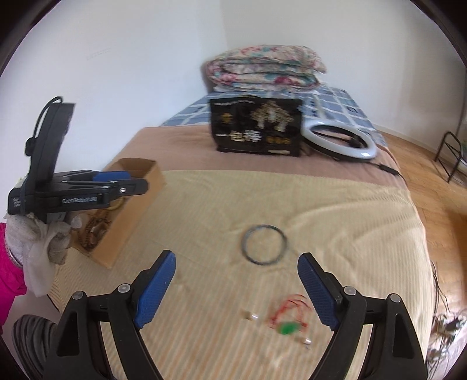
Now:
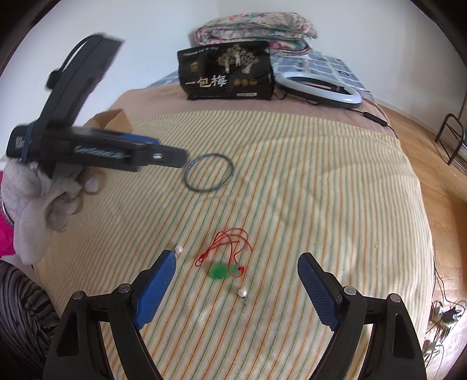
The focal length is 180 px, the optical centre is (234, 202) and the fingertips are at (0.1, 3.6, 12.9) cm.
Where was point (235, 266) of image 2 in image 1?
[299, 323]
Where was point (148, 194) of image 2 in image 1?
[209, 265]
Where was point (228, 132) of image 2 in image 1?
[274, 201]
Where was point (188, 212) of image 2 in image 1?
[255, 283]
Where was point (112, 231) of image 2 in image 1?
[175, 301]
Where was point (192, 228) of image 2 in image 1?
[261, 297]
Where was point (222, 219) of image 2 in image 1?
[284, 288]
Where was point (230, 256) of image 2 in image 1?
[295, 316]
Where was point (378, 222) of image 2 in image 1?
[394, 274]
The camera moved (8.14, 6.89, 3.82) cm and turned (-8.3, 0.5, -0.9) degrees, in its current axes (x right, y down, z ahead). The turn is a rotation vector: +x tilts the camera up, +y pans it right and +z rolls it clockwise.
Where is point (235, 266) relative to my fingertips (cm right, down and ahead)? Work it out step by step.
Same point in image 1: (299, 323)
Lens distortion: too large to triangulate
Depth ≈ 17.2 cm
Right of the camera ≈ 0.1 cm
Down from the camera ≈ 6.3 cm
From the fingertips = (right, down, depth) - fingertips = (0.1, 6.3, 17.2) - (0.1, 3.6, 12.9) = (0.0, 2.7, 4.3) cm
Between the fingers? no
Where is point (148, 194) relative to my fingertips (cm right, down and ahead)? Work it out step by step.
Same point in image 1: (209, 265)
Lens distortion: too large to triangulate
Depth ≈ 23.7 cm
Right of the camera ≈ -12.4 cm
Down from the camera ≈ -1.2 cm
From the fingertips = (right, down, depth) - fingertips = (-12.4, -1.2, 23.7) - (0.1, 3.6, 12.9) = (-12.5, -4.8, 10.8) cm
Between the fingers? no
